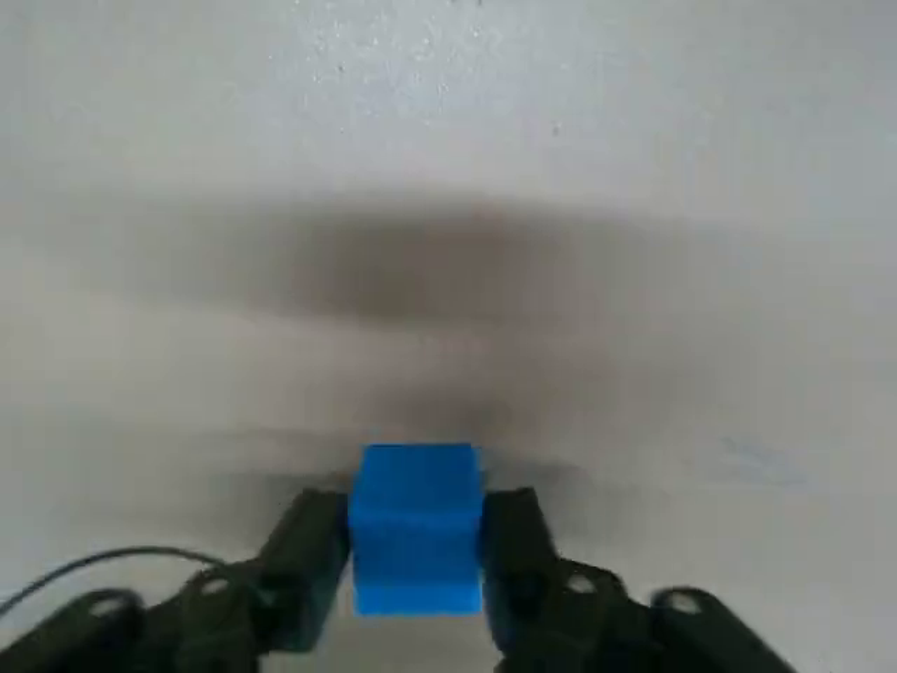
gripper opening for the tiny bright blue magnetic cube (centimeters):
3.1
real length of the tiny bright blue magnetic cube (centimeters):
4.5
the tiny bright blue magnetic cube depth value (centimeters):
13.0
